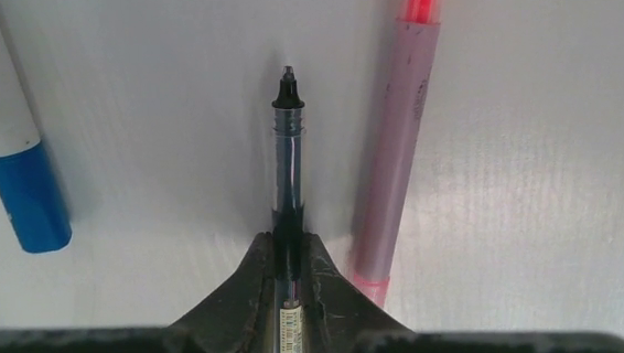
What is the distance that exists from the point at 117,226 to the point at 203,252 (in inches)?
1.14

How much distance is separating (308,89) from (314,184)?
1.14 inches

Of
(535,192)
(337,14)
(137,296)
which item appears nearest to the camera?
(337,14)

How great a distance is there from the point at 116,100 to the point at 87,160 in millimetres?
22

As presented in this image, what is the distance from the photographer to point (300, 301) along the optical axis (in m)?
0.147

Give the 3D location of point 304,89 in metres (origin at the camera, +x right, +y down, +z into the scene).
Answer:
(-0.002, -0.024, 0.130)

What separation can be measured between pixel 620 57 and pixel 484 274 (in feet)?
0.240

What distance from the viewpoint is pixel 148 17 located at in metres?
0.123

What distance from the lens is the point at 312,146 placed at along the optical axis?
13.7 cm

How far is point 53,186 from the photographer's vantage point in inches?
5.47

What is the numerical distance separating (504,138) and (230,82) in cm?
7.8

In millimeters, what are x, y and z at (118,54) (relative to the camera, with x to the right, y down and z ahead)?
(-53, -33, 127)

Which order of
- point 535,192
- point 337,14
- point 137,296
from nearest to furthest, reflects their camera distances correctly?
point 337,14, point 535,192, point 137,296

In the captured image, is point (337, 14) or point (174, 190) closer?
point (337, 14)

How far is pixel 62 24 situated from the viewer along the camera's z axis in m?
0.124

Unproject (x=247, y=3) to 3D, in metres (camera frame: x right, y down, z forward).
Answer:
(-0.017, -0.044, 0.121)

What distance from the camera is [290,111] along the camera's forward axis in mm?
124

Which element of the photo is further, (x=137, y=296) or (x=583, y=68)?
(x=137, y=296)

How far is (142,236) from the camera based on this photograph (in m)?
0.152

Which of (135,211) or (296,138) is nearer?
(296,138)

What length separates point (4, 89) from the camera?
12.6 cm

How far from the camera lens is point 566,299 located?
159 millimetres

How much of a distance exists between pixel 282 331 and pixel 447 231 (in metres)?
0.061
